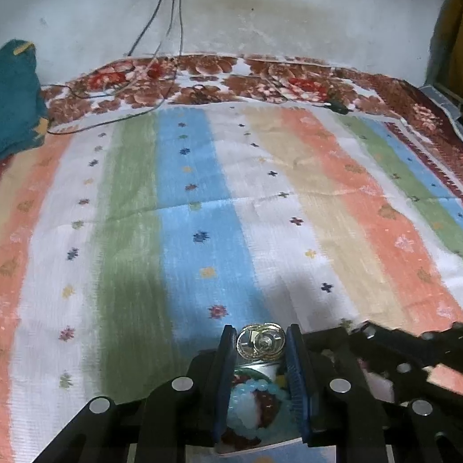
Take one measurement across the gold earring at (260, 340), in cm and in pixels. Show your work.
Physical size ≈ 1.7 cm
Edge pixels: (260, 324), (261, 361)
Size in the image = √((261 - 260)² + (361 - 324)²) = 37 px
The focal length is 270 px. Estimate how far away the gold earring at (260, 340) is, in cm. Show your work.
Depth = focal length × physical size / size in the image = 270 × 1.7 / 37 = 12.4 cm
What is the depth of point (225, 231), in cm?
37.2
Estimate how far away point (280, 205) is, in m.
0.415
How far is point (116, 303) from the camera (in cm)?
28.2
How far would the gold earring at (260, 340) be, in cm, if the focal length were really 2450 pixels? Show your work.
Depth = focal length × physical size / size in the image = 2450 × 1.7 / 37 = 112.6 cm
